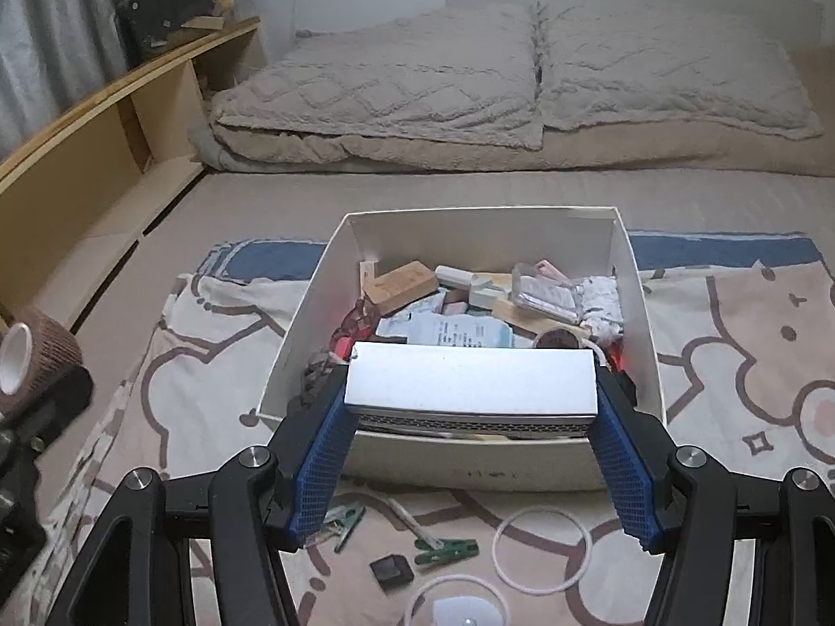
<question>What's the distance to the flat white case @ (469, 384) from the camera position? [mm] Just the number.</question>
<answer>100</answer>
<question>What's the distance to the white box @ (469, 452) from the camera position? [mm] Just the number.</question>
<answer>264</answer>
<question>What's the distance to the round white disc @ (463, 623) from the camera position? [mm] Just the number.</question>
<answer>225</answer>
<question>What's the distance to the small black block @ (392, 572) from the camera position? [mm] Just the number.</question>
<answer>253</answer>
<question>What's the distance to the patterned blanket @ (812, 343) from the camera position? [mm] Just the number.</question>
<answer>383</answer>
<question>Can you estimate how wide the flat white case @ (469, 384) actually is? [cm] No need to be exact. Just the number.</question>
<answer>2</answer>
